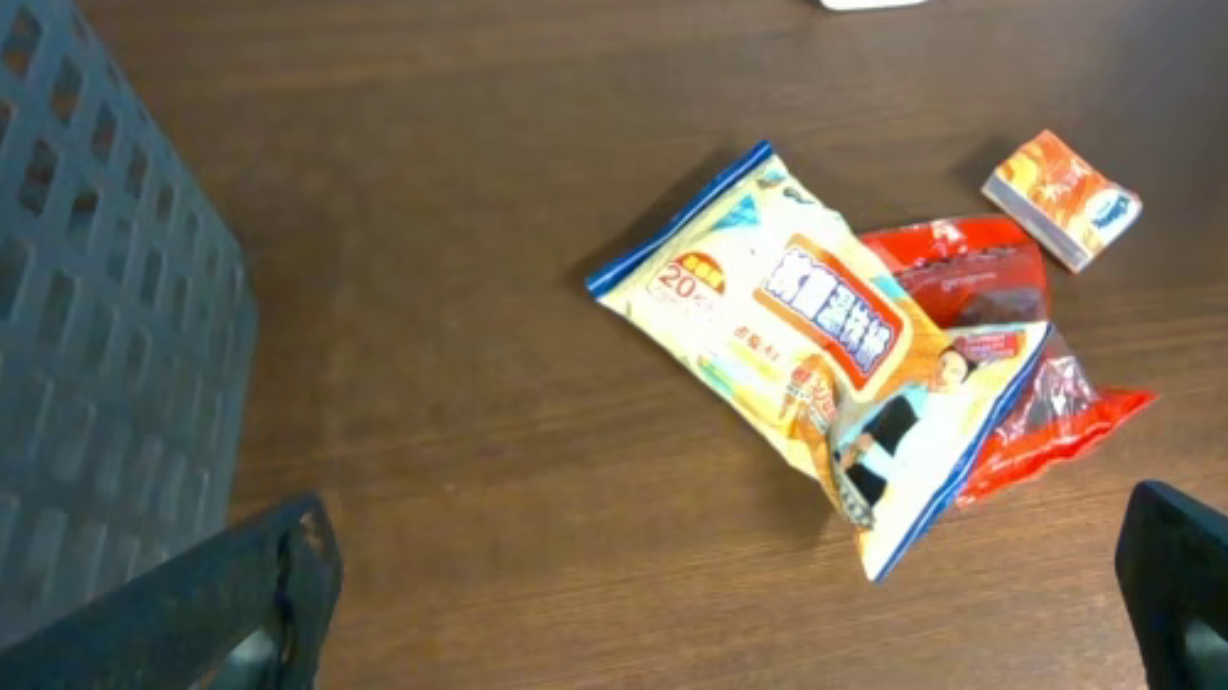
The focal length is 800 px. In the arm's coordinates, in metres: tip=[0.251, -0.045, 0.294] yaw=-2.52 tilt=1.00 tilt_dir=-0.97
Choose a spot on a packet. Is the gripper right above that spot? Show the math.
Packet: at (757, 288)
Where the gripper would land: (710, 673)
Offset right in the image ≈ 0.020 m
Offset up in the image ≈ 0.172 m
Image right, in the arm's axes = (cos(yaw), sin(yaw)) = (cos(-2.52), sin(-2.52)) = (-0.813, -0.582)
Image up, in the arm's axes = (-sin(yaw), cos(yaw)) = (0.582, -0.813)
Move = offset right × image right + offset up × image up = 0.020 × (-0.813, -0.582) + 0.172 × (0.582, -0.813) = (0.084, -0.151) m
Goal = tip + move = (0.251, -0.045) + (0.084, -0.151) = (0.335, -0.196) m
Distance to move = √(0.084² + (-0.151)²) = 0.173 m
Lined up (within 0.02 m)? 0.173 ≥ 0.02, so no
